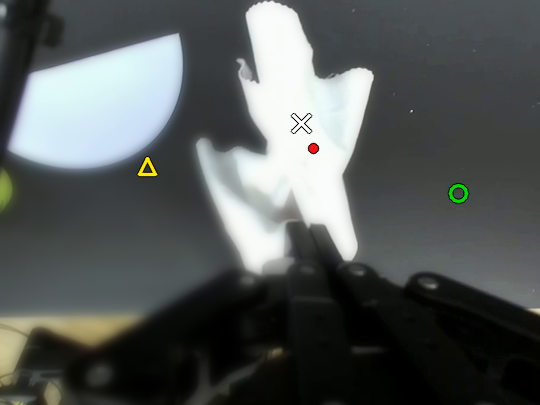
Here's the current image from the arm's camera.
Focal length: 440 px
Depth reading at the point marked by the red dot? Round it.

18 cm

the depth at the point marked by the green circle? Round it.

57 cm

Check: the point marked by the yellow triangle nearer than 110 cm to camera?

yes

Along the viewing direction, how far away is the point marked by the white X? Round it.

19 cm

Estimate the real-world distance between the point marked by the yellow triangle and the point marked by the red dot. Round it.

36 cm

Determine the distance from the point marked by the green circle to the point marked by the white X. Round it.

45 cm

